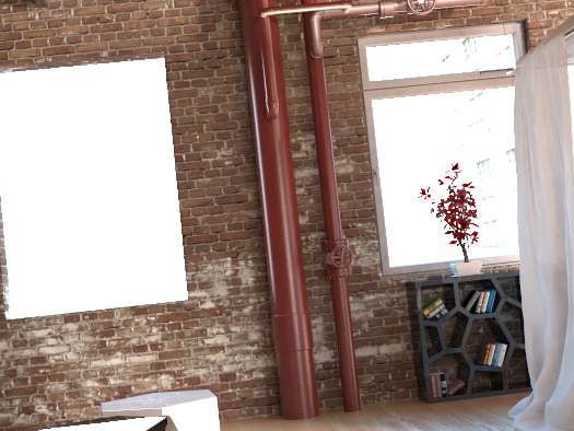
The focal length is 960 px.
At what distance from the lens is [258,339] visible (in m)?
6.91

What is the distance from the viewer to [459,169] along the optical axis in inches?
284

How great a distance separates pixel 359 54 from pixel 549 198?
7.41ft

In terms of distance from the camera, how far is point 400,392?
6982mm

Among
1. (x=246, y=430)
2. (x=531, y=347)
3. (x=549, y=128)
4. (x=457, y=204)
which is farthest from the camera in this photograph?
(x=457, y=204)

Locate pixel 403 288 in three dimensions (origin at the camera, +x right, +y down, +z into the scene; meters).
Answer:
(0.85, 0.53, 7.03)

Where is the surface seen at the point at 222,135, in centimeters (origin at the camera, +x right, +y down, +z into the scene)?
(-47, -58, 698)

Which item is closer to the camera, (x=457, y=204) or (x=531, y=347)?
(x=531, y=347)

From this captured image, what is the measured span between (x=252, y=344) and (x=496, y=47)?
9.40 feet

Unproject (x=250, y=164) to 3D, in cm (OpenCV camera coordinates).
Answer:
(-26, -37, 699)

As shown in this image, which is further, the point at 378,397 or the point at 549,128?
the point at 378,397

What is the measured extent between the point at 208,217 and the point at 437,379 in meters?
1.98

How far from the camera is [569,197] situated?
16.8 feet

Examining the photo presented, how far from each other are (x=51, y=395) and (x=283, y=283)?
182 cm

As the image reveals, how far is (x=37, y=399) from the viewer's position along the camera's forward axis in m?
6.74

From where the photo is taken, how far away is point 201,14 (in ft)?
23.0

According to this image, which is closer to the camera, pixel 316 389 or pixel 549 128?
pixel 549 128

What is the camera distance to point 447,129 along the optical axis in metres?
7.23

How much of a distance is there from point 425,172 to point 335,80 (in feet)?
3.15

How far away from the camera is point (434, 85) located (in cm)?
722

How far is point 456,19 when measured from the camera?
23.6 feet

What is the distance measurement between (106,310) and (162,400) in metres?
2.40

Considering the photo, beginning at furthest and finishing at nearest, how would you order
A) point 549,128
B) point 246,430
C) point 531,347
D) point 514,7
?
point 514,7, point 246,430, point 531,347, point 549,128
